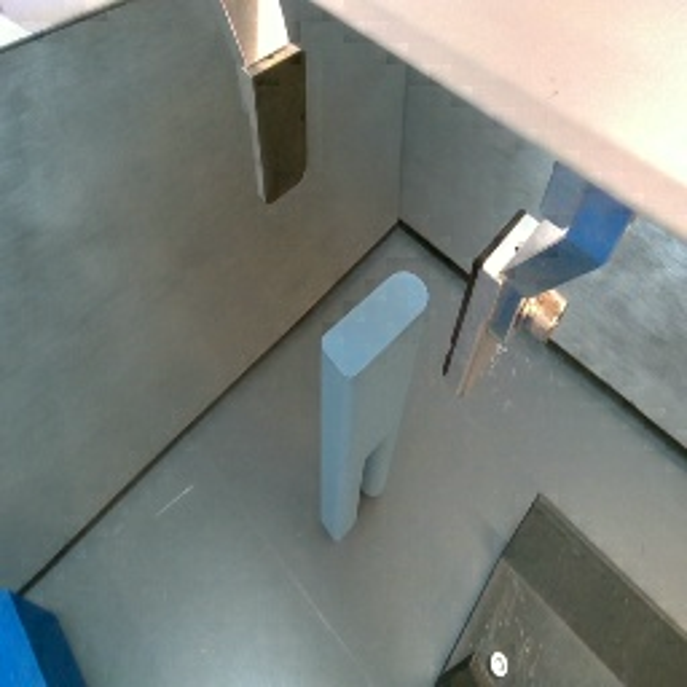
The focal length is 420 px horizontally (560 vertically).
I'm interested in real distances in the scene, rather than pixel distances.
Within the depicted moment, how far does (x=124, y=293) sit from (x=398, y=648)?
247mm

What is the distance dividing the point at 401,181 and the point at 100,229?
0.892 feet

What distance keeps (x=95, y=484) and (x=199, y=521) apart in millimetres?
71

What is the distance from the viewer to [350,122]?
380 mm

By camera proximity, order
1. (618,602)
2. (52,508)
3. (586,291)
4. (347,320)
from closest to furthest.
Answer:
(347,320) → (618,602) → (52,508) → (586,291)

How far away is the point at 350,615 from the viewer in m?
0.262

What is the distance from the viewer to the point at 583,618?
9.91 inches

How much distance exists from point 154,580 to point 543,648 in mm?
243

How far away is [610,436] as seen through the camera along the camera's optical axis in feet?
1.067

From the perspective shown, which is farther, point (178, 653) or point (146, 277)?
point (146, 277)

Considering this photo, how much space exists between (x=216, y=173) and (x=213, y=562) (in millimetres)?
208

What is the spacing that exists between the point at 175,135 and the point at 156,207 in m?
0.042

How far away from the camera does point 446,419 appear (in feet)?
1.076

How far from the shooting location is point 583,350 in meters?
0.343

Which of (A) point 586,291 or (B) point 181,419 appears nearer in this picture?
(B) point 181,419

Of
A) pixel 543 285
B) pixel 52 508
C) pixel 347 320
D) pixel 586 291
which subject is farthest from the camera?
pixel 586 291

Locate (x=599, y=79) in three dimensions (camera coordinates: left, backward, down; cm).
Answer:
(-4.0, -6.3, -3.0)

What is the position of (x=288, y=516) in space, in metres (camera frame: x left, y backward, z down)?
(0.032, -0.290, 0.088)

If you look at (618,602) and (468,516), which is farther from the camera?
(468,516)

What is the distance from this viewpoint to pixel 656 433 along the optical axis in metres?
0.326

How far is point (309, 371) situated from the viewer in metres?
0.345

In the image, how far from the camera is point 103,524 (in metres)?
0.283

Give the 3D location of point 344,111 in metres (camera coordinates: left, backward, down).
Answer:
(-0.008, -0.377, -0.159)
